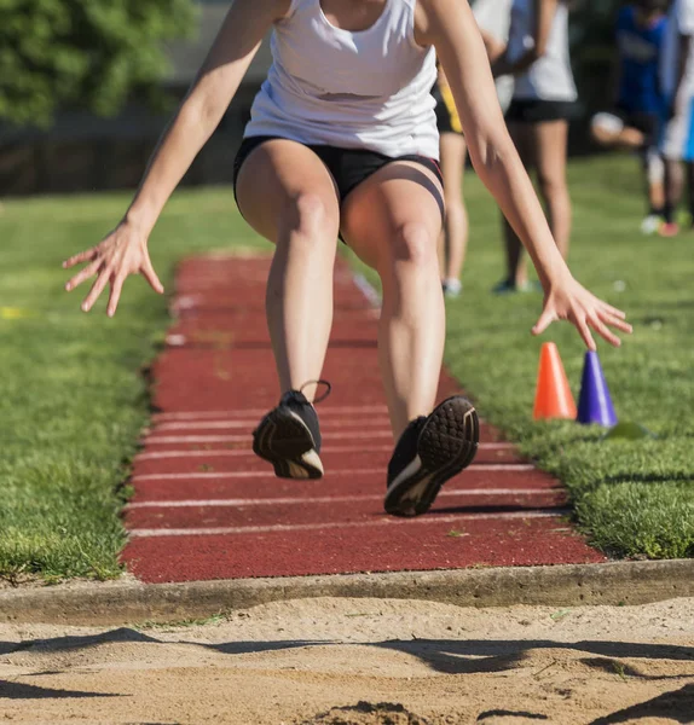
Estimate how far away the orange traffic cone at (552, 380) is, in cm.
1402.3
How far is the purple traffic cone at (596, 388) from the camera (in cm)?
1357.0
